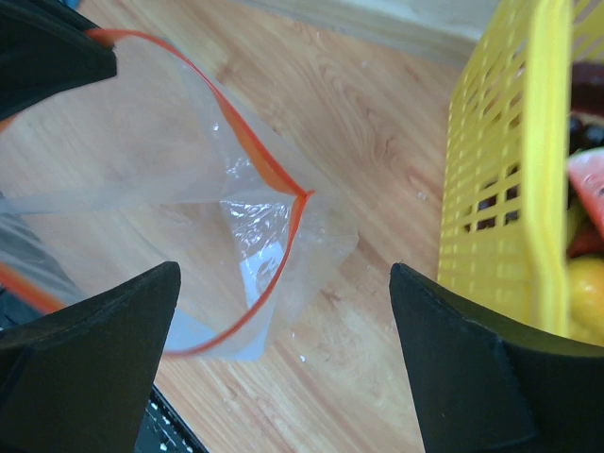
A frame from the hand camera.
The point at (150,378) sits 12.2 centimetres from the camera.
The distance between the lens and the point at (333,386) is 38.4 centimetres.
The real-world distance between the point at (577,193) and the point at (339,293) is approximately 25.1 centimetres.
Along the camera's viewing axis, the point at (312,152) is 41.2 centimetres out.
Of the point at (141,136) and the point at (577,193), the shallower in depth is the point at (577,193).
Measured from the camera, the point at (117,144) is 41.9 centimetres away.
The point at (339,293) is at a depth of 39.4 centimetres.
